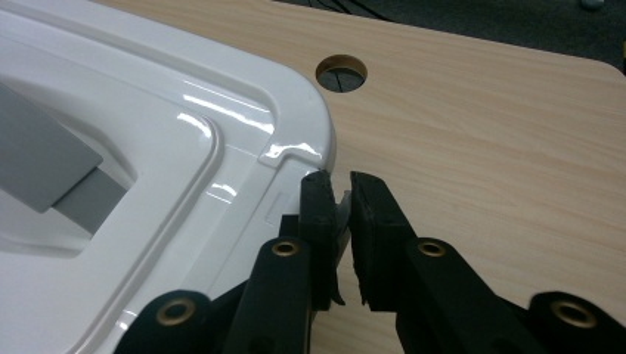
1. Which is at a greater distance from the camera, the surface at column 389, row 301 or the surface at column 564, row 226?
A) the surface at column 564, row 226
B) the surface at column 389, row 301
A)
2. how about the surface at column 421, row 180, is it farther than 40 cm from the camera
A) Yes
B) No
B)
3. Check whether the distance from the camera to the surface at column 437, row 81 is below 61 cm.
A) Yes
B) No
A)
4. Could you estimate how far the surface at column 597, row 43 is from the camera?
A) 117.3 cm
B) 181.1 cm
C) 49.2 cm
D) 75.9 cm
A)
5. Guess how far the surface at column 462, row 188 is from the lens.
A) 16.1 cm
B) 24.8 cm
B)
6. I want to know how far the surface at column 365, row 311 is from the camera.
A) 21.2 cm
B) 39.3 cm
A)
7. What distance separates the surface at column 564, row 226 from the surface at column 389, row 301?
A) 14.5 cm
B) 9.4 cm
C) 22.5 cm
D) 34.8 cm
C)
